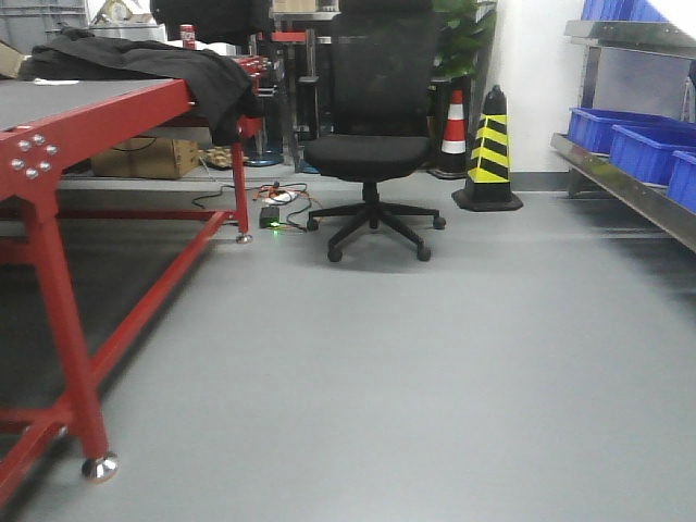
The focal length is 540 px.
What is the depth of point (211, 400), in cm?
147.2
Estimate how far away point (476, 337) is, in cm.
171.5
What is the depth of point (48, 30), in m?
2.24
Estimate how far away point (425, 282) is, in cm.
205.0
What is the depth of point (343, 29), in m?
2.48
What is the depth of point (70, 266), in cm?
106.3
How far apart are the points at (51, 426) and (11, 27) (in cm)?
190.0
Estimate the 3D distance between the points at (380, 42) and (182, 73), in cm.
106.8
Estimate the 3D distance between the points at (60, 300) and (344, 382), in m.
0.78
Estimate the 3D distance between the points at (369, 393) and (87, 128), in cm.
95.8
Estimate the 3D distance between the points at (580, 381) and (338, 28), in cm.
185.7
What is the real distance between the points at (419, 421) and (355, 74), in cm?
167.7
